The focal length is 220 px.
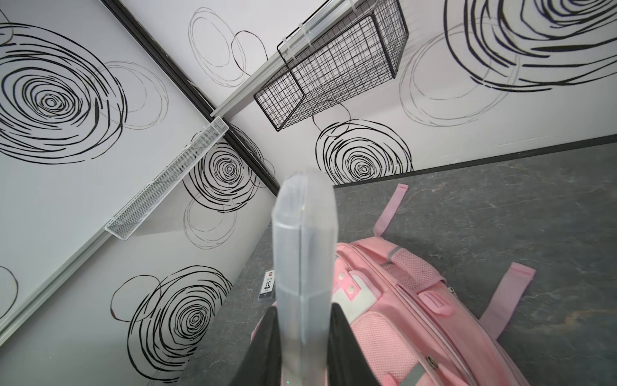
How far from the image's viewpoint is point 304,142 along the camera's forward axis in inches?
30.01

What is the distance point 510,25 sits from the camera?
35.8 cm

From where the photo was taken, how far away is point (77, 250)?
1.741 feet

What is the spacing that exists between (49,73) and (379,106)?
85.2 cm

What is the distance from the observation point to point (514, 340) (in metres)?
0.283

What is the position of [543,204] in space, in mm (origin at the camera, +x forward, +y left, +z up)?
(363, -410, -20)

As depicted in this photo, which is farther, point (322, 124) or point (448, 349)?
point (322, 124)

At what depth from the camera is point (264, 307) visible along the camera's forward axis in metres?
0.592

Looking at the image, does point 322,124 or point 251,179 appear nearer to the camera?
point 322,124

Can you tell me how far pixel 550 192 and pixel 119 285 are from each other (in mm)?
990

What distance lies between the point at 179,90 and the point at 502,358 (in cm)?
98.5

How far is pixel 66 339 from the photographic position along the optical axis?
520 millimetres

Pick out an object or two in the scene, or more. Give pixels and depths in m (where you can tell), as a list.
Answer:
- case (304, 250)
- bag (400, 301): 0.299 m

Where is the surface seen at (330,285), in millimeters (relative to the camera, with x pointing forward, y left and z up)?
(63, -9, -25)

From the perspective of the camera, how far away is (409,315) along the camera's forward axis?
10.93 inches

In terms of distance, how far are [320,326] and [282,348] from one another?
0.79 inches

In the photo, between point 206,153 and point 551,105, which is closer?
point 551,105

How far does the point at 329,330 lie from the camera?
7.1 centimetres
